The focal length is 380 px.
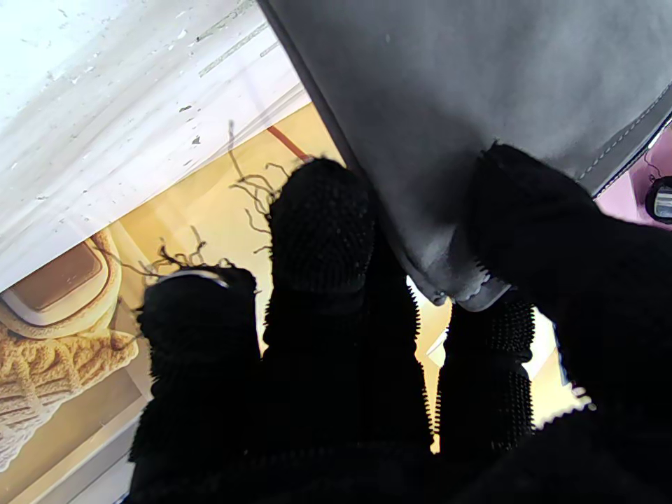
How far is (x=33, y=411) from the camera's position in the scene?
43.6cm

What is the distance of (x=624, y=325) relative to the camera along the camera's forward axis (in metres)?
0.051

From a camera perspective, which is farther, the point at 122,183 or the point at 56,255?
the point at 56,255

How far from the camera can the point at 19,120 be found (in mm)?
211

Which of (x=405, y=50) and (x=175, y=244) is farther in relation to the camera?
(x=175, y=244)

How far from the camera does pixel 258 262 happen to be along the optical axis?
1.703 ft

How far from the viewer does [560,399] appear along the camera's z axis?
595 millimetres

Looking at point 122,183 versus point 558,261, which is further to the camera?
point 122,183

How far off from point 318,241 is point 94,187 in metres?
0.352

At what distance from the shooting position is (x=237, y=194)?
1.741ft

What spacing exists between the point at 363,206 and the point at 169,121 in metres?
0.305

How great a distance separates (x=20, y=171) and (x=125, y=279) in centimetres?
24.5

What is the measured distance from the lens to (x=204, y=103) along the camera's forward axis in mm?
342

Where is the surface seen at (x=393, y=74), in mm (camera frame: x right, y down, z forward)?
(15, -45, 95)

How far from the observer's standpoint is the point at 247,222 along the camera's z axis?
20.73 inches

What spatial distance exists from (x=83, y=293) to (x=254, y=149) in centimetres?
27.0

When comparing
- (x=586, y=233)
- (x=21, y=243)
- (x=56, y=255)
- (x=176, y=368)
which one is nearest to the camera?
(x=586, y=233)

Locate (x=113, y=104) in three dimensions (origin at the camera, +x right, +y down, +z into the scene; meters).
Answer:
(-0.138, -0.092, 0.253)

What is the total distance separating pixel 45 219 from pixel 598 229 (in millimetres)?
411

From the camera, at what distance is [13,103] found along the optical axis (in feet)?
0.649

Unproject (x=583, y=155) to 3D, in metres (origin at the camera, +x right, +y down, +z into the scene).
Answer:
(0.078, -0.030, 0.113)

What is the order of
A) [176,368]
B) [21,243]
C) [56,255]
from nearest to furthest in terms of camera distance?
1. [176,368]
2. [21,243]
3. [56,255]

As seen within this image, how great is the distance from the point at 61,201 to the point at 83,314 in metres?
0.179
